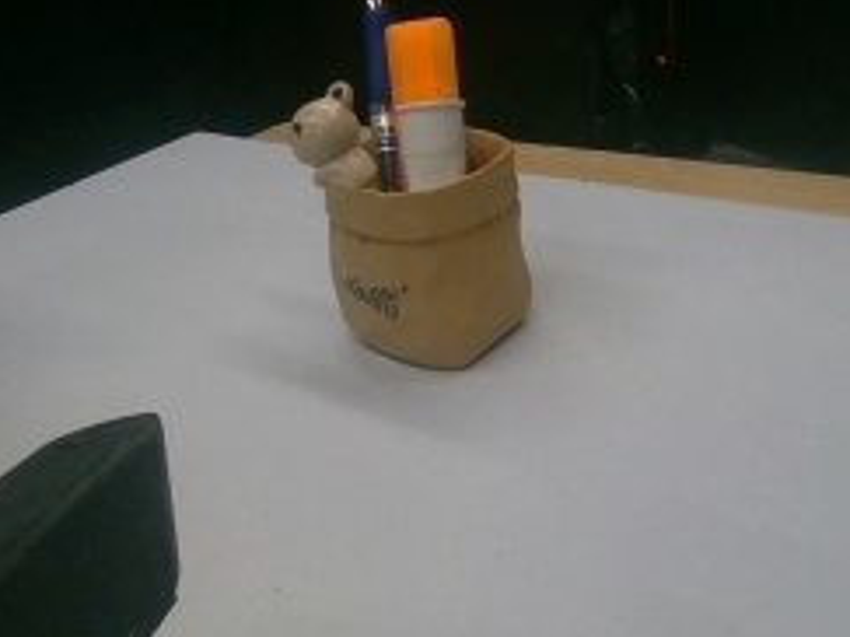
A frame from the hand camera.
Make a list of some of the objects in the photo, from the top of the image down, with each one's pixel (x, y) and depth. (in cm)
orange and white marker: [428, 106]; 27.5 cm
beige bear figurine: [327, 131]; 28.0 cm
brown pen holder: [428, 278]; 28.4 cm

